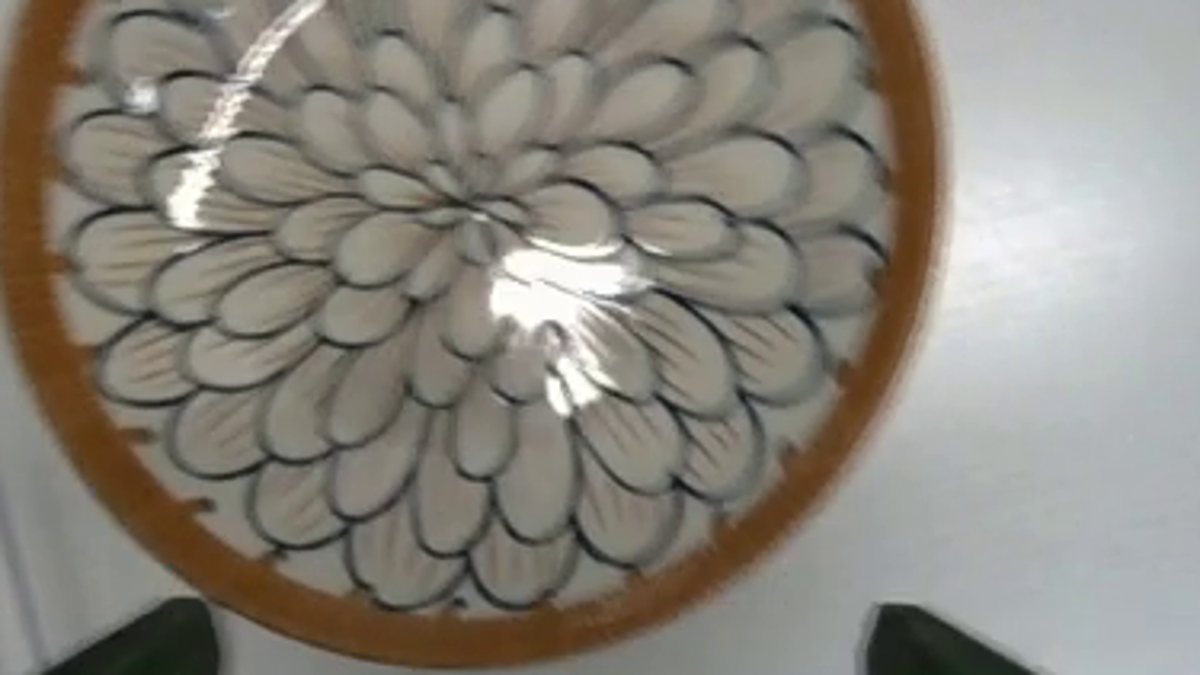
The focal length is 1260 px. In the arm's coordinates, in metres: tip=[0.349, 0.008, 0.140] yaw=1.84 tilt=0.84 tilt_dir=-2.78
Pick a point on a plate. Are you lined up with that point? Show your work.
Plate: pixel (462, 171)
Going straight down, the gripper lands at: (604, 530)
Error right in the picture ≈ -0.034 m
Error up in the picture ≈ 0.084 m
Picture right, in the arm's axes = (cos(yaw), sin(yaw)) = (cos(1.84), sin(1.84)) = (-0.266, 0.964)
Picture up, in the arm's axes = (-sin(yaw), cos(yaw)) = (-0.964, -0.266)
Move = error right · picture right + error up · picture up = -0.034 · (-0.266, 0.964) + 0.084 · (-0.964, -0.266) = (-0.072, -0.055) m
Goal = tip + move = (0.349, 0.008) + (-0.072, -0.055) = (0.277, -0.047) m
Distance to move = √((-0.072)² + (-0.055)²) = 0.091 m
Lined up (within 0.02 m)? 0.091 ≥ 0.02, so no
